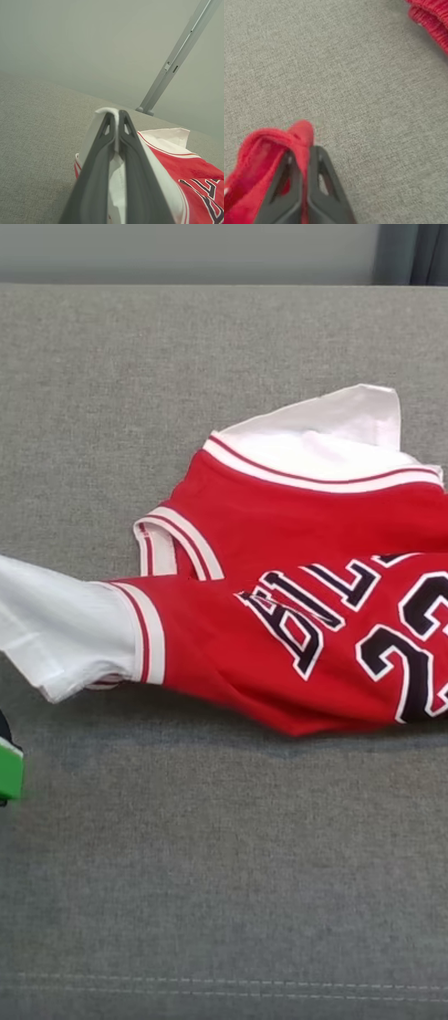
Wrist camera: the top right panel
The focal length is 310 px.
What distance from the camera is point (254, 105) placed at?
0.680 ft

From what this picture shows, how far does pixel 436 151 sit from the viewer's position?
6.74 inches

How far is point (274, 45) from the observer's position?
0.241 meters

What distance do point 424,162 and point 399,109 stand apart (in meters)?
0.035

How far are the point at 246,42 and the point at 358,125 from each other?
0.126 meters

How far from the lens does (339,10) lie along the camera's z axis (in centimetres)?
25.2

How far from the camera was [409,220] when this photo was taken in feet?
0.504

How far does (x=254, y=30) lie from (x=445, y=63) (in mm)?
152

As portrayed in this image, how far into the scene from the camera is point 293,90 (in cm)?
21.0

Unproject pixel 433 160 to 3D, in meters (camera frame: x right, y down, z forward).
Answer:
(0.050, 0.026, 0.169)

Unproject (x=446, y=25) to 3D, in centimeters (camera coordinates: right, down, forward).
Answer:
(6.1, -4.7, 18.5)

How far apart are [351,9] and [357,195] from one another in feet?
0.495

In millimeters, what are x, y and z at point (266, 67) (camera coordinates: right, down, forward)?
(-51, -33, 228)

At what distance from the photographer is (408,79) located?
0.200m

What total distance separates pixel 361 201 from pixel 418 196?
0.028 meters

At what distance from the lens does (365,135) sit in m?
0.182

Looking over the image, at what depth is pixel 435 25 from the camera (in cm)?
19.8

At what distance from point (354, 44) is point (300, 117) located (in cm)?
6.8
